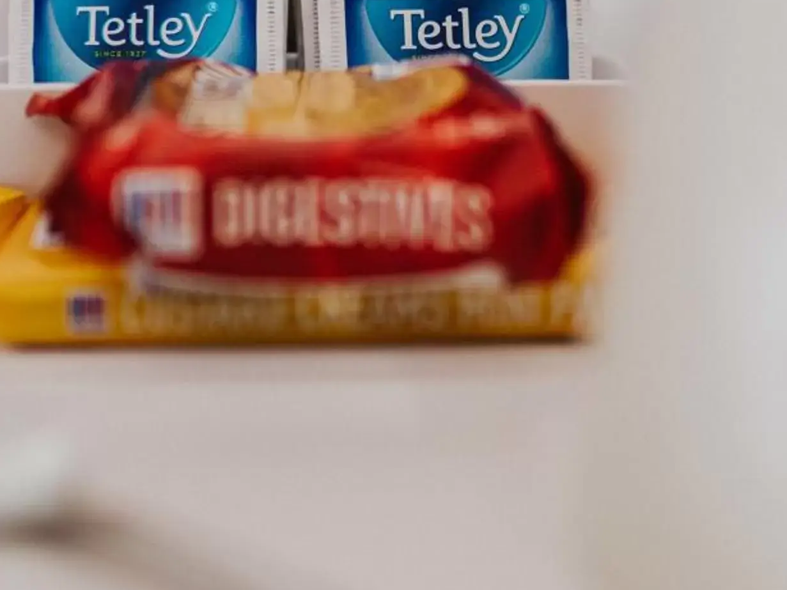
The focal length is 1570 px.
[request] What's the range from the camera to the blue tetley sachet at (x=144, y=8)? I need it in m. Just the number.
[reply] 0.417
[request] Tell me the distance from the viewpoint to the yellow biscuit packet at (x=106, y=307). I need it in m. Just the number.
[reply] 0.291
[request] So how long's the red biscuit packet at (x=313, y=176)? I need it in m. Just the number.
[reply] 0.096
